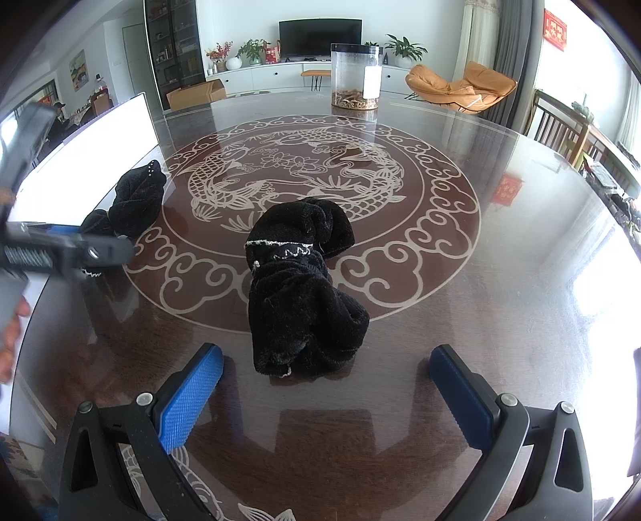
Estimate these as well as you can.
how far away is the spot at (190, 209) from the camera in this shot
Answer in metres. Digits only. -> 0.183
Where along the depth axis is the spot at (267, 332), counting from the camera in metres? Digits only. -> 0.088
distance camera the spot at (305, 439)
Answer in metres. Digits only. -> 0.090
